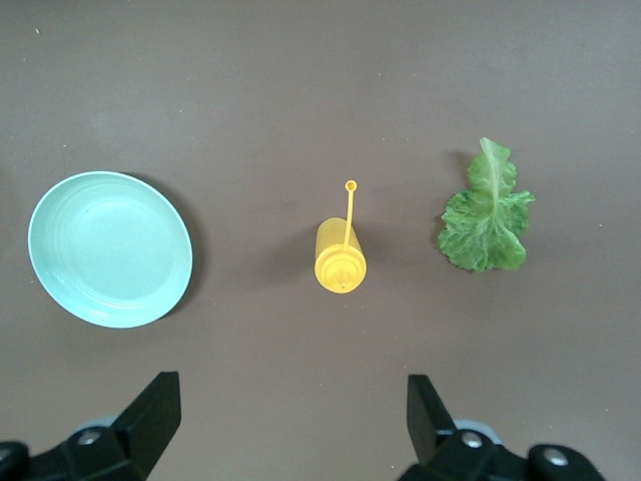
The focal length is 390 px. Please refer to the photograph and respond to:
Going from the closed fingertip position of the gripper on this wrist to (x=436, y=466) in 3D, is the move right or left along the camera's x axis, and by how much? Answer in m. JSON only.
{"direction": "right", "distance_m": 0.038}

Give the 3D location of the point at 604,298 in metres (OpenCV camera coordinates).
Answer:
(0.380, 0.076, 0.518)

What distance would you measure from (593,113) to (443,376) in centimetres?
38.6

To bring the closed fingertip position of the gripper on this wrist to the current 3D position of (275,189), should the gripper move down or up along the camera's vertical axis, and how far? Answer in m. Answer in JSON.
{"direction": "up", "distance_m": 0.124}

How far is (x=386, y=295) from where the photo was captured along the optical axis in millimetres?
514

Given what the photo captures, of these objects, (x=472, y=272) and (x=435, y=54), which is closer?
(x=435, y=54)

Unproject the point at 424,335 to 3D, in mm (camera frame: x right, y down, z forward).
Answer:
(138, 127, 529)

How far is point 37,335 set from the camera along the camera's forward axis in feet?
1.718

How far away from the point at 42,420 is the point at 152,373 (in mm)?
184

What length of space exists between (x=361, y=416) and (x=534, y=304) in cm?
28.8

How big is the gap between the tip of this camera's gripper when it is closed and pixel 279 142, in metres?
0.353

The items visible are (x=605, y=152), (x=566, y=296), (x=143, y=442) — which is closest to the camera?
(x=143, y=442)

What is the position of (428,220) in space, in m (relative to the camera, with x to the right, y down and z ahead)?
(0.133, -0.027, 0.491)

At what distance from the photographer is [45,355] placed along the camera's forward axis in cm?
53.1

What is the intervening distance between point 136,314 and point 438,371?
41.5 cm

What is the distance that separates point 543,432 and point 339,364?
1.069ft

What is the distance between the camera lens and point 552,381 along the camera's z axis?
1.796ft

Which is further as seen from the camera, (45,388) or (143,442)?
(45,388)

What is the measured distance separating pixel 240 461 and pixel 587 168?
62.5 cm

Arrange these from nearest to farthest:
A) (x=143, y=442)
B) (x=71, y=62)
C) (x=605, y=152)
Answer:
(x=143, y=442), (x=71, y=62), (x=605, y=152)

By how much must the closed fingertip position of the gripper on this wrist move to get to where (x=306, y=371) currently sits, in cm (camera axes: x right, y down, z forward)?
(-1.1, 12.1, 37.7)

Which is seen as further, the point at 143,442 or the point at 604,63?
the point at 604,63

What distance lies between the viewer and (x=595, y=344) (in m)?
0.534

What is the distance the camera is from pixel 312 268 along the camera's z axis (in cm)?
50.4

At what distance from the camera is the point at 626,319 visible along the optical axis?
52.5cm

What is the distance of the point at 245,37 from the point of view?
43.8 cm

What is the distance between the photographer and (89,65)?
1.454ft
